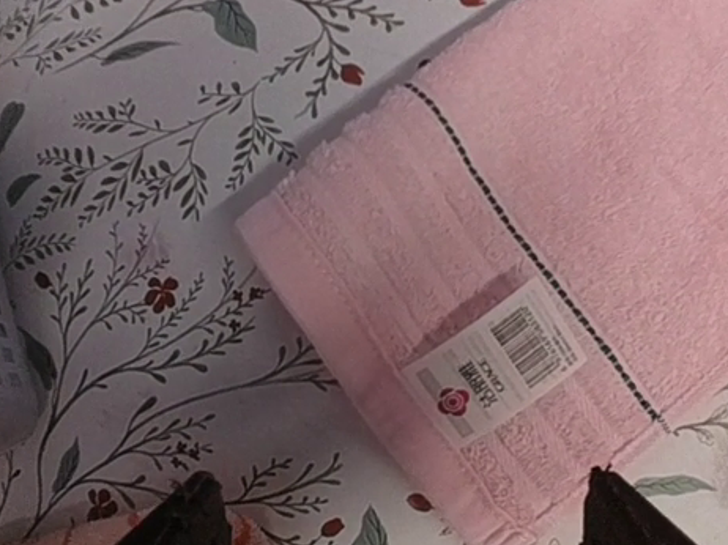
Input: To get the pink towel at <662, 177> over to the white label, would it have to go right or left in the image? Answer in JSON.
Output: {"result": "left"}
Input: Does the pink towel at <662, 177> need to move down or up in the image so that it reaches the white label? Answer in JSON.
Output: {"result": "down"}
